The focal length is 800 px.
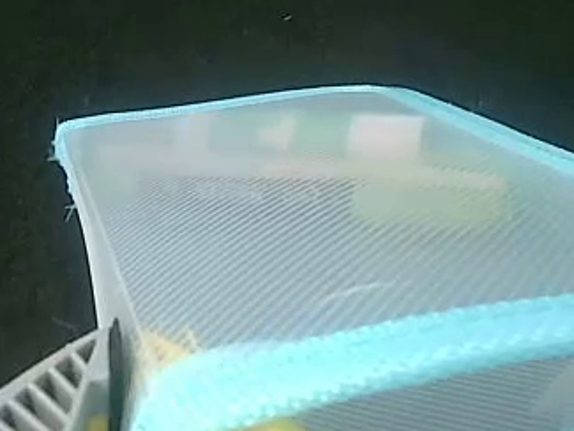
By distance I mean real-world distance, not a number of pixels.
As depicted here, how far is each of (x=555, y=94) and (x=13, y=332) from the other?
0.760ft

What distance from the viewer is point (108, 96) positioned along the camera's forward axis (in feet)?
1.08

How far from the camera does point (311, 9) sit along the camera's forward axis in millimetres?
352

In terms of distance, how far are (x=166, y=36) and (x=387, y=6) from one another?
0.10 meters

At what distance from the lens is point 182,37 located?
0.34 metres

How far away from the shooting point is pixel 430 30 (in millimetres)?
349

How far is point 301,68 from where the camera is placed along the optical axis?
1.112 feet

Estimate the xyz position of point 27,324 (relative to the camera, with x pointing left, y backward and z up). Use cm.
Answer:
(9.4, -28.4, -4.0)

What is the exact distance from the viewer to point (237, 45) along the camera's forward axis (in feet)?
1.12

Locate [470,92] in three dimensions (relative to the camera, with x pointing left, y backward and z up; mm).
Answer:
(-73, -337, 49)

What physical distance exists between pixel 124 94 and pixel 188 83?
0.03m

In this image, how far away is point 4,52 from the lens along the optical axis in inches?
13.24

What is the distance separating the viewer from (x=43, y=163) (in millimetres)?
314

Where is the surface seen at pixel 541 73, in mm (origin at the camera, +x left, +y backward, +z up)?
(-102, -342, 57)

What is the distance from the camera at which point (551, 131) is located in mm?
330
